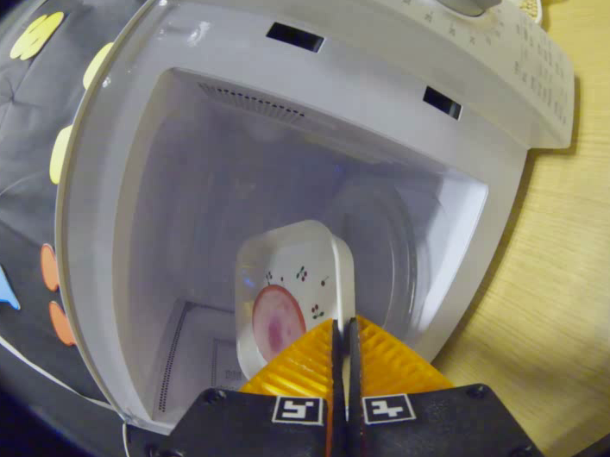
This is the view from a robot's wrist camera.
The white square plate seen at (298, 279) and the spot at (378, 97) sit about 13.3 cm from each other.
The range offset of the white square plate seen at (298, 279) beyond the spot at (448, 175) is 2.8 cm.
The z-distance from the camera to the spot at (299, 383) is 8.5 cm.
